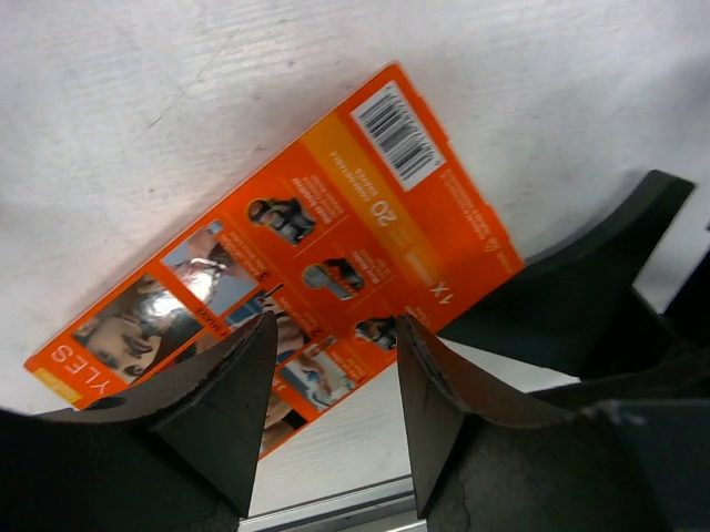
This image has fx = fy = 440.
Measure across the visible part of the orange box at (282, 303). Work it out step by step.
Physical size ≈ 9.5 cm
Opposite edges: (208, 211), (353, 390)
Size in pixels = √((353 - 208)² + (390 - 211)²) = 230 px
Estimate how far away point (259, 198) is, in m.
0.155
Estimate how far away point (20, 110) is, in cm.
15.5
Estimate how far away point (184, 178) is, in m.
0.172
